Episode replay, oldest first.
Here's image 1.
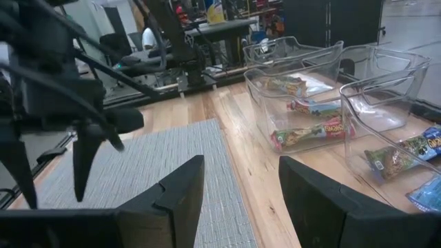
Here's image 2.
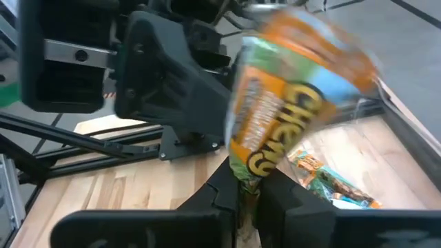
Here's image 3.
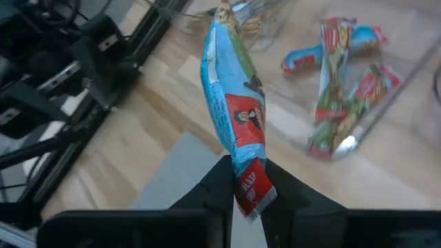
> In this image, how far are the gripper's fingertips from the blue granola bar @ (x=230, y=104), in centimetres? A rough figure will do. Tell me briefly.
About 3 cm from the blue granola bar @ (x=230, y=104).
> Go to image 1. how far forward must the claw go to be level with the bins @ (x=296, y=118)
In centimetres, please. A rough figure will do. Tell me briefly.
About 26 cm.
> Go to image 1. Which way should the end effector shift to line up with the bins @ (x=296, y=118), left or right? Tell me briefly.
The bins @ (x=296, y=118)? right.
